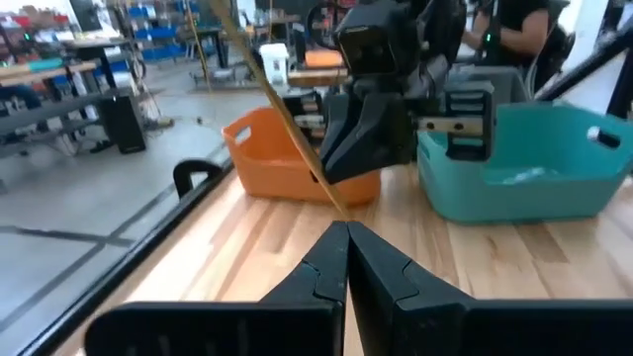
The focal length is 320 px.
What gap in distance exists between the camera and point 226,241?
467 mm

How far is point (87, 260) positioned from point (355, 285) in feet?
7.35

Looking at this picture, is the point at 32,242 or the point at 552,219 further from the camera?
the point at 32,242

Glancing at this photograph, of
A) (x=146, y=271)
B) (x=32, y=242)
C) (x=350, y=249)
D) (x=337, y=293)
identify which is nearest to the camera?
(x=337, y=293)

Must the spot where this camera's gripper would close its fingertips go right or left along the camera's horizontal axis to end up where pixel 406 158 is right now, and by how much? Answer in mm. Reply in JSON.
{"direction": "right", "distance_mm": 61}

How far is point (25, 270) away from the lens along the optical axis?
5.859 ft

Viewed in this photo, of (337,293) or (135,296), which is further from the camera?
(135,296)

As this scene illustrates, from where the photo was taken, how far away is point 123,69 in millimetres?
4689

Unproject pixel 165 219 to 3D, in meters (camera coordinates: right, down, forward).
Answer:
(-0.242, 0.061, 0.505)

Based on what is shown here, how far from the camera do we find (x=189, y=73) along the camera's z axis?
5685 mm

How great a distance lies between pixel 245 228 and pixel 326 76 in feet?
4.51

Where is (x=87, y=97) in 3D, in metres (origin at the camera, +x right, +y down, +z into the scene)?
(-2.362, -0.851, 3.241)

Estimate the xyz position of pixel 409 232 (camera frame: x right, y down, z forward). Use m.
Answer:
(0.131, 0.075, 0.458)

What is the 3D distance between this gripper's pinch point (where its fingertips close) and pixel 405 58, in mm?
192

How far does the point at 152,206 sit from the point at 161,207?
81 mm

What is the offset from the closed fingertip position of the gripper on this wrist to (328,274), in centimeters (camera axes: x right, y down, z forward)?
(-0.8, 0.1, -4.2)

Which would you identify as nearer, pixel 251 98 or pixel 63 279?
pixel 63 279

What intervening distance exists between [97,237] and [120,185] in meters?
0.78

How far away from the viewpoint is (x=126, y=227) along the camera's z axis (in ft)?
6.90

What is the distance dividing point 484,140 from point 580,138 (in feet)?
1.37

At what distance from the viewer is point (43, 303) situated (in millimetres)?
1563

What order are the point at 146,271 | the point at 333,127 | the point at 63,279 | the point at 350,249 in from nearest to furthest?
1. the point at 350,249
2. the point at 333,127
3. the point at 146,271
4. the point at 63,279

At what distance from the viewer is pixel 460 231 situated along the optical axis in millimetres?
452

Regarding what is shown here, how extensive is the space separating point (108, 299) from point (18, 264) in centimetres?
211.8

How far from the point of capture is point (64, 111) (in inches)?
122.87

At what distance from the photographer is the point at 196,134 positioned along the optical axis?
144.19 inches

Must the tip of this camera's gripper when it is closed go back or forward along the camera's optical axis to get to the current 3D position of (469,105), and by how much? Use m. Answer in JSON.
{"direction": "forward", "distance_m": 0.119}
